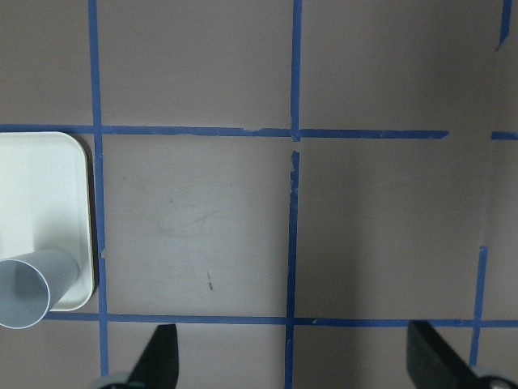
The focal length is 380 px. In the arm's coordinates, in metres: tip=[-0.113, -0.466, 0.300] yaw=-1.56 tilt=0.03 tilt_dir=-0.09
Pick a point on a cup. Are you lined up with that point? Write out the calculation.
Cup: at (31, 289)
Spot straight below the gripper: (272, 222)
Gap right in the image ≈ -0.295 m
Gap up in the image ≈ -0.074 m
Image right, in the arm's axes = (cos(yaw), sin(yaw)) = (cos(-1.56), sin(-1.56)) = (0.011, -1.000)
Image up, in the arm's axes = (-sin(yaw), cos(yaw)) = (1.000, 0.011)
Move = gap right × image right + gap up × image up = -0.295 × (0.011, -1.000) + (-0.074) × (1.000, 0.011) = (-0.077, 0.294) m
Goal = tip + move = (-0.113, -0.466) + (-0.077, 0.294) = (-0.190, -0.172) m
Length of the move = √((-0.077)² + 0.294²) = 0.304 m
Lined up (within 0.02 m)? 0.304 ≥ 0.02, so no
